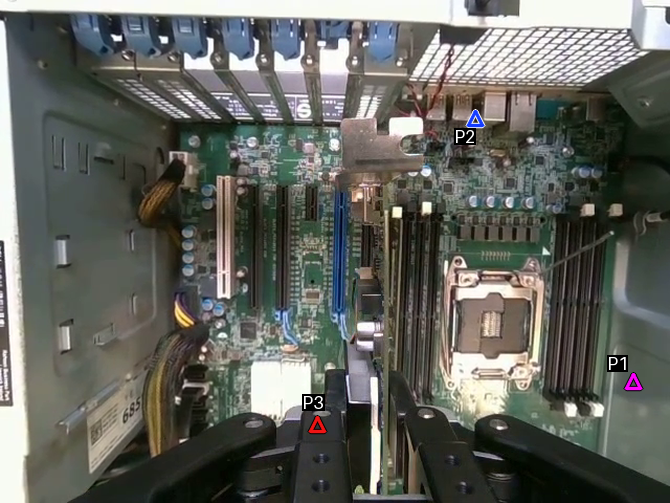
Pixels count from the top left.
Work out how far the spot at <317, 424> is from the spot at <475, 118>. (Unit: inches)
9.5 inches

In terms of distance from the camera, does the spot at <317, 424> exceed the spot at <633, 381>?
no

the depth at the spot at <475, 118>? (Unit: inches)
11.0 inches

